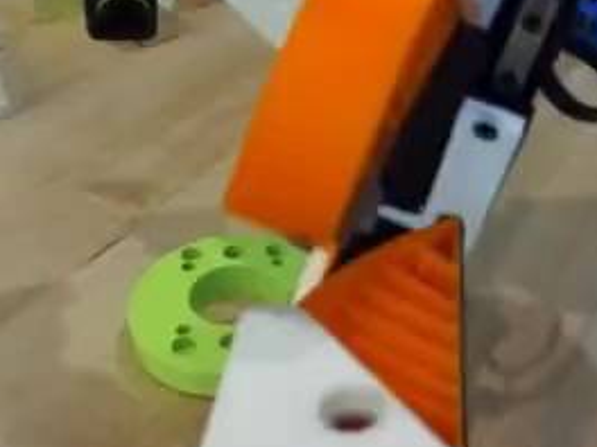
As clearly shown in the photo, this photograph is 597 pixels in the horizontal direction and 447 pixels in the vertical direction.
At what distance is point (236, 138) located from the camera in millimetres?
513

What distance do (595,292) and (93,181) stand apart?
27.8cm

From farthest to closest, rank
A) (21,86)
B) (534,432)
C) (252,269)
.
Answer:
(21,86) → (252,269) → (534,432)

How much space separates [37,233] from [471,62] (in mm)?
304

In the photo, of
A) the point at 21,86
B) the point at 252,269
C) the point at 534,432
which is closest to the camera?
the point at 534,432

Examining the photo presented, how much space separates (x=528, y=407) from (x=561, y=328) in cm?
5.4

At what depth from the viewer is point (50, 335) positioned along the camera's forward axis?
393 mm

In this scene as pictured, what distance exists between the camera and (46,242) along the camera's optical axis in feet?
1.456

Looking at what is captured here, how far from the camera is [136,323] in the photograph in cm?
37.1

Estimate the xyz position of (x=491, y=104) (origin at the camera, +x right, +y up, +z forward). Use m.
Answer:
(0.053, 0.033, 0.221)

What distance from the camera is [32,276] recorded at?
1.393 ft

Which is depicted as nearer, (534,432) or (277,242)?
(534,432)

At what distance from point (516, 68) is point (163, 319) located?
208mm

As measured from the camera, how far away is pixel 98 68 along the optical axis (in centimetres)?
58.1

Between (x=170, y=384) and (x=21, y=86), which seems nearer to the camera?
(x=170, y=384)

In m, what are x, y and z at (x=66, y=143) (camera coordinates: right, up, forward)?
(-0.131, 0.047, 0.513)

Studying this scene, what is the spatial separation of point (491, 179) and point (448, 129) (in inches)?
1.01

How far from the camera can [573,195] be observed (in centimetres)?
46.6

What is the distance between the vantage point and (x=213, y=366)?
1.148 feet

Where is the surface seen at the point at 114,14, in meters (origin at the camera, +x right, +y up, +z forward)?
(-0.065, 0.076, 0.317)

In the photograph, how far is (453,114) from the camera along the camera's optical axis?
213mm

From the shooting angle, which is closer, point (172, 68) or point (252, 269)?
point (252, 269)

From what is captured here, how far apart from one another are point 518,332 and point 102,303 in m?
0.195
